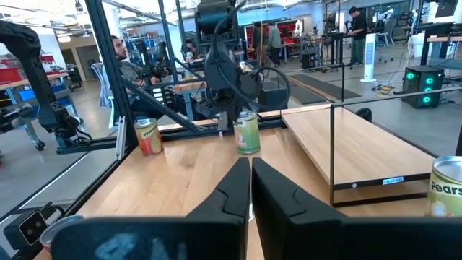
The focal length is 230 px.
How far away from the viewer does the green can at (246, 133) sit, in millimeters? About 610mm.
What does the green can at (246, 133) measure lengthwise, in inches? 4.6in or so.
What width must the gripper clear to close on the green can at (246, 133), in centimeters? Approximately 6.3cm.
